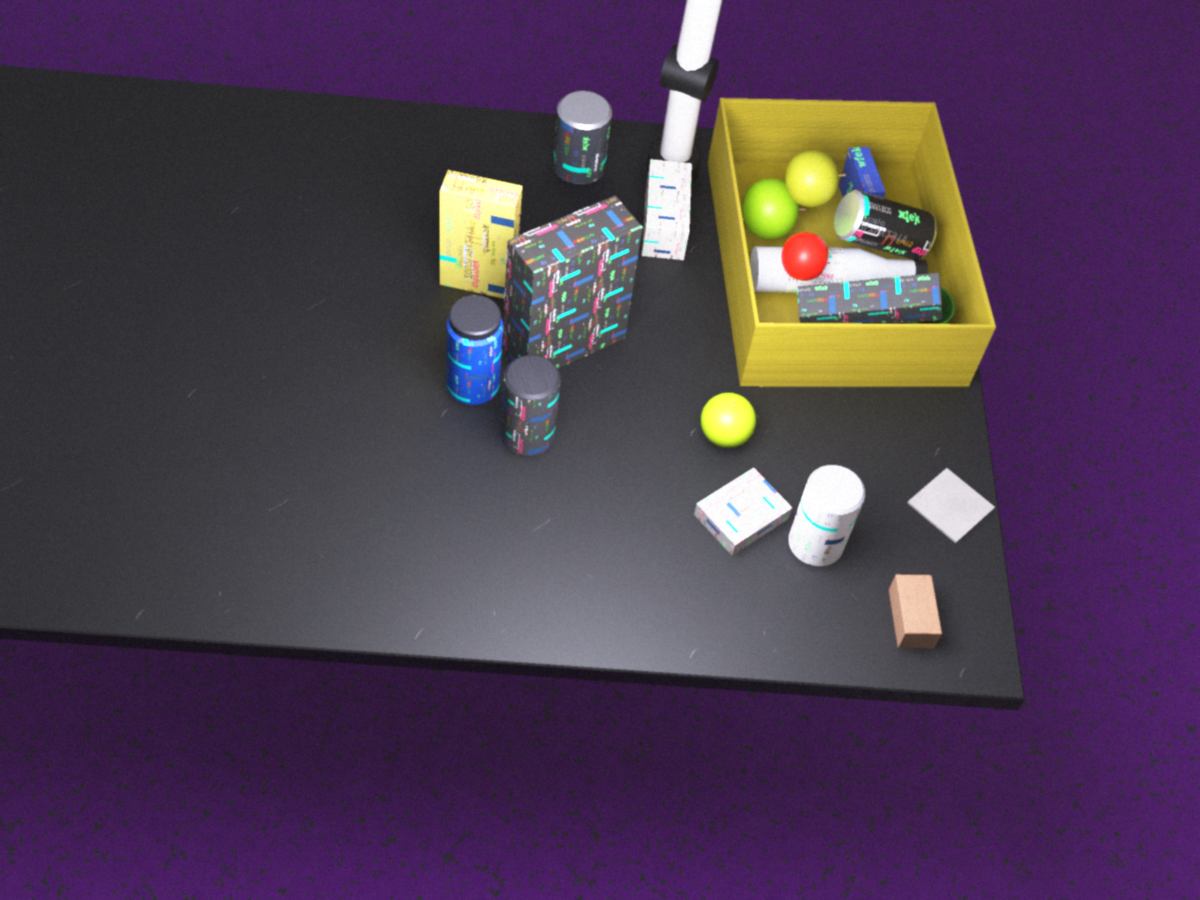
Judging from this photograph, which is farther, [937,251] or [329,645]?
[937,251]

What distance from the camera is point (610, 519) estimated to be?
1.846m

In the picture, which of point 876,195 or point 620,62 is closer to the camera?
point 876,195

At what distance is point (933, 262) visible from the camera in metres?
2.129

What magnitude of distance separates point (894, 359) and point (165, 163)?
1013 millimetres

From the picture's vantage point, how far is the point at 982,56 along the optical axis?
341.5 cm

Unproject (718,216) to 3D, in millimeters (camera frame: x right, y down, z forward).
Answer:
(162, -319, 2126)

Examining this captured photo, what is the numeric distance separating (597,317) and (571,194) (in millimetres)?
289

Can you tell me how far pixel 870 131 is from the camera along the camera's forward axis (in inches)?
85.56

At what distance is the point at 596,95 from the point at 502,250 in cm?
29.9

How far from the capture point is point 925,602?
1775 millimetres

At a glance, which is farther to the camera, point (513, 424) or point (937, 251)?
point (937, 251)

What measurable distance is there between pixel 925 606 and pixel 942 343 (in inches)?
13.96

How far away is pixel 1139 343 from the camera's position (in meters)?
2.968

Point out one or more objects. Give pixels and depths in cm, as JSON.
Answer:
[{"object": "box", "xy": [915, 611], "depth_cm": 176.6}]

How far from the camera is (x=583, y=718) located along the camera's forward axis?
241.8 cm

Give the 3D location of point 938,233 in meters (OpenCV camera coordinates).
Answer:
(0.461, -0.295, 2.116)

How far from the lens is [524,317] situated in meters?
1.863
